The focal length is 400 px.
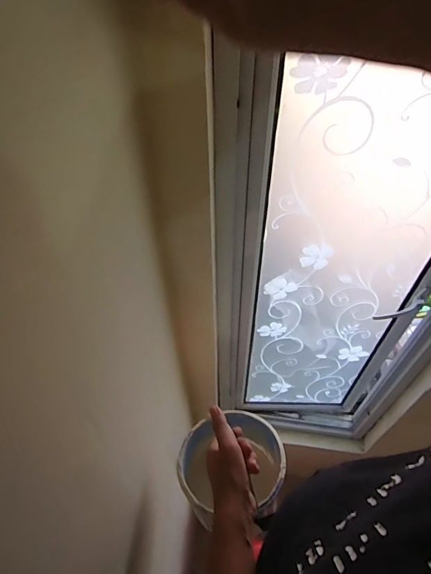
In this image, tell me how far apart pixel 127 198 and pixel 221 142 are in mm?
161

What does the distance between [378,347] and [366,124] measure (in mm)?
715

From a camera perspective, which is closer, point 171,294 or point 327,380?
point 171,294

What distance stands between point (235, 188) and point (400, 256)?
1.309ft

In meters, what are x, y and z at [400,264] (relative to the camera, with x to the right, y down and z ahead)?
(0.385, -0.047, 0.844)

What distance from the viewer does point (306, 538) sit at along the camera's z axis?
403mm

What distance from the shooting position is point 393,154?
624mm

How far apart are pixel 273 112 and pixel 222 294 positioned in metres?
0.410

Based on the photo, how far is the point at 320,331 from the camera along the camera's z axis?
1.069 meters

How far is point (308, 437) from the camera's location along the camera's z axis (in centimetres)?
151.2

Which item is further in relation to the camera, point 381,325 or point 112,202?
point 381,325

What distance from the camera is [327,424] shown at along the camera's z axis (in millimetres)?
1483

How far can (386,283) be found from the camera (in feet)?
2.928

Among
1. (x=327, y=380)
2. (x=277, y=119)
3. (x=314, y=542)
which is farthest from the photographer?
(x=327, y=380)

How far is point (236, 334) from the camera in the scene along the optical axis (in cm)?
103.6

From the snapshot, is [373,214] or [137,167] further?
[373,214]

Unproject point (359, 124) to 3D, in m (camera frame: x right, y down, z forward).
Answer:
(0.211, -0.238, 0.590)

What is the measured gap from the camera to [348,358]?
1.193 metres

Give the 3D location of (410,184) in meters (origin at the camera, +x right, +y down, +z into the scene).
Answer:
(0.325, -0.171, 0.674)

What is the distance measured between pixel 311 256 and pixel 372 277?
0.168 meters

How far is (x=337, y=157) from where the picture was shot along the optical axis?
2.092 ft

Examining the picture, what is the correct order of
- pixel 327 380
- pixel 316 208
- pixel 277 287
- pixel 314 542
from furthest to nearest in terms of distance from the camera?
pixel 327 380 → pixel 277 287 → pixel 316 208 → pixel 314 542

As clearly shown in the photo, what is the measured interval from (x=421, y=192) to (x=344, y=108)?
8.70 inches
